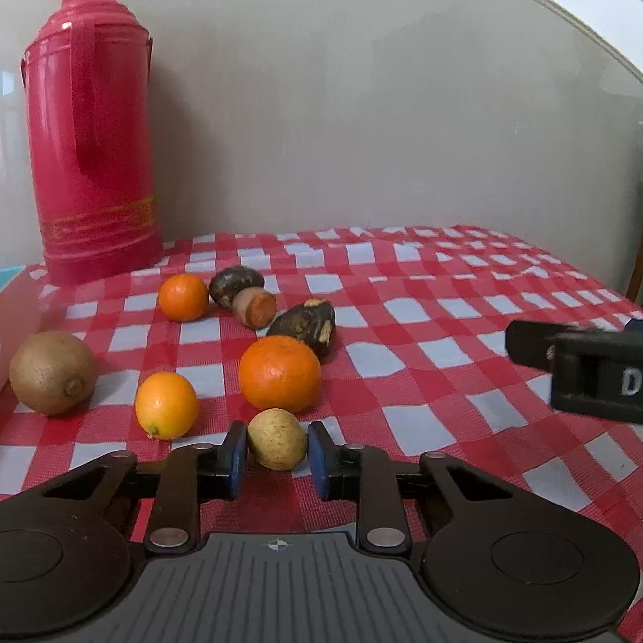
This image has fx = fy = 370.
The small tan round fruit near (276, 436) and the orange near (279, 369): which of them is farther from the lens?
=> orange
